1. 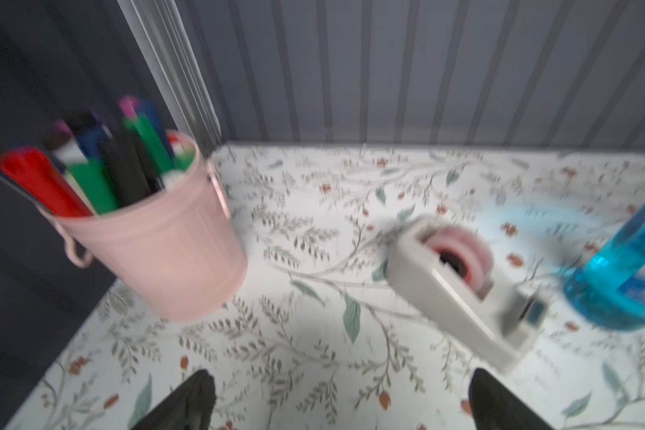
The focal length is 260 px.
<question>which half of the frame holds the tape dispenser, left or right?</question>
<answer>right</answer>
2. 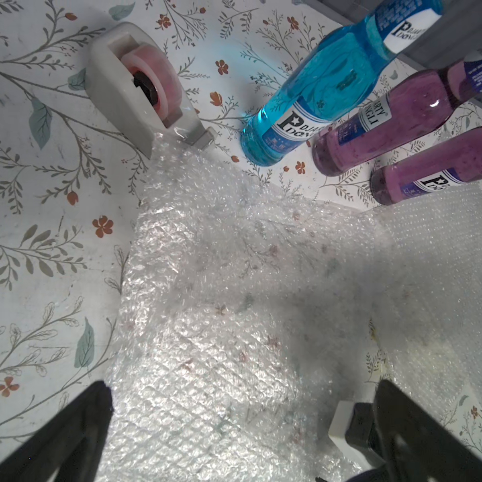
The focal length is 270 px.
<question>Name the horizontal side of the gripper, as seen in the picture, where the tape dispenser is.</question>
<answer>left</answer>
